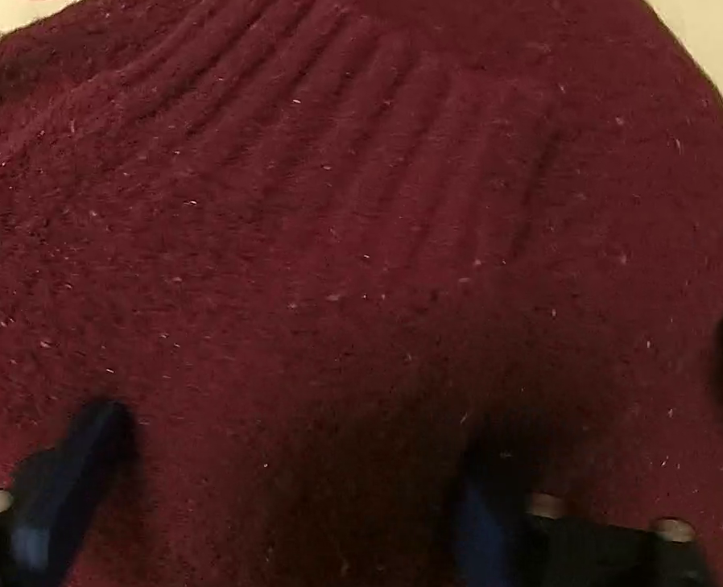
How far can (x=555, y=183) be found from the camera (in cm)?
12.1

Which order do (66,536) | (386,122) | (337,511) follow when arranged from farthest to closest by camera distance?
(386,122) → (337,511) → (66,536)

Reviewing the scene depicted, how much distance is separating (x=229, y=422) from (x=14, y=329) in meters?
0.061

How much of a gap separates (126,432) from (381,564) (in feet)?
0.206

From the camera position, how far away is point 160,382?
0.102 meters

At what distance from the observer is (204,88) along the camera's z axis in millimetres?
116

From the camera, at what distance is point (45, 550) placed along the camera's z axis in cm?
5.7

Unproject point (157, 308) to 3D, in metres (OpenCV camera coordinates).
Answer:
(-0.046, 0.004, 0.106)

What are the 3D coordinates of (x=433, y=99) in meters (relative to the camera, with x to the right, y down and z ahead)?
(0.020, -0.048, 0.119)

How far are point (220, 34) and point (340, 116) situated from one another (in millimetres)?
42

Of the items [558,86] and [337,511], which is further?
[558,86]

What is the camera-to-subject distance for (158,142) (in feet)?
0.372

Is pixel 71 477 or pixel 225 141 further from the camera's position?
pixel 225 141

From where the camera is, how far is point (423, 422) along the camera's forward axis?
4.01 inches

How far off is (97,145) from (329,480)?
10.0 centimetres

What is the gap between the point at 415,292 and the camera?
0.353ft

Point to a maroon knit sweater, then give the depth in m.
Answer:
[302, 213], 0.112 m

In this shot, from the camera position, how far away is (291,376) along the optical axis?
0.103 metres
